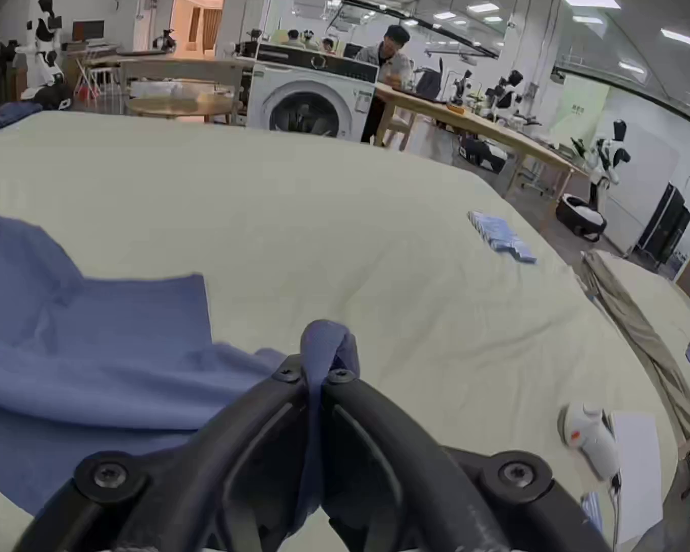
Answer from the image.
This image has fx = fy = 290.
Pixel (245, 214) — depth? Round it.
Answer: 42 cm.
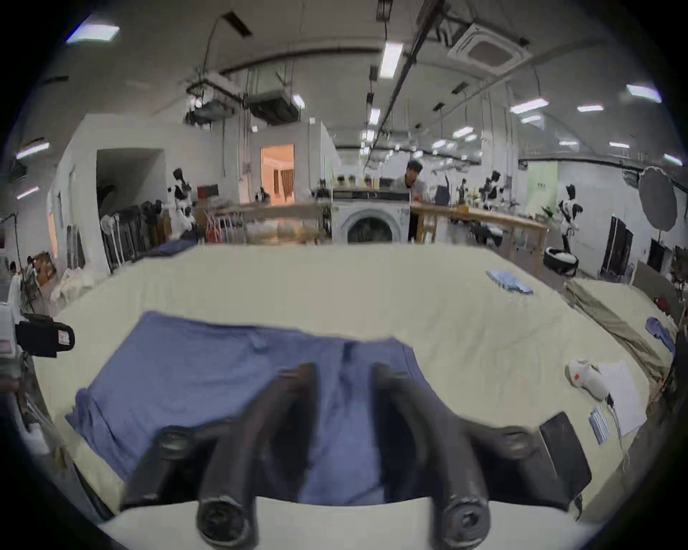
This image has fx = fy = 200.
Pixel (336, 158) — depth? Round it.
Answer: 704 cm.
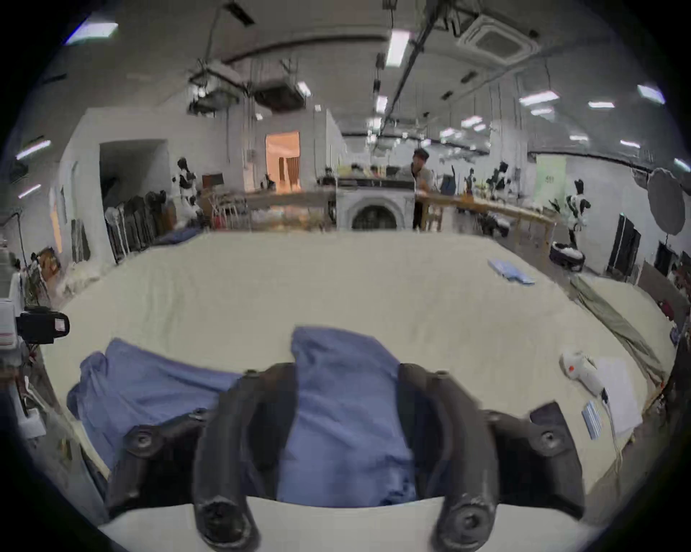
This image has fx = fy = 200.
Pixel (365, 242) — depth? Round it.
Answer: 84 cm.
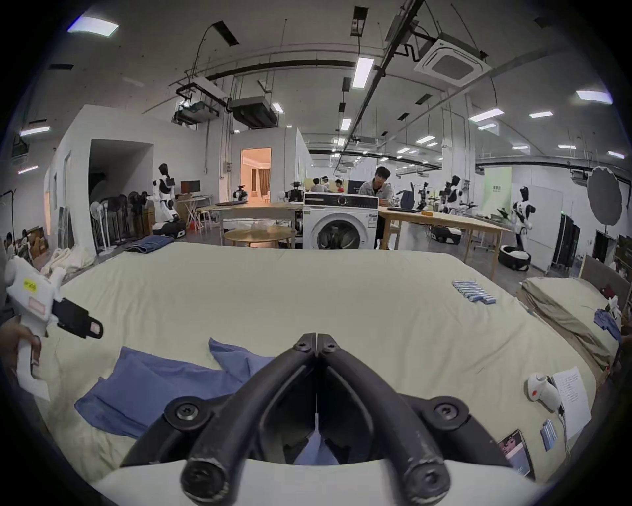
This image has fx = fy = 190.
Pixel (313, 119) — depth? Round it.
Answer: 706 cm.
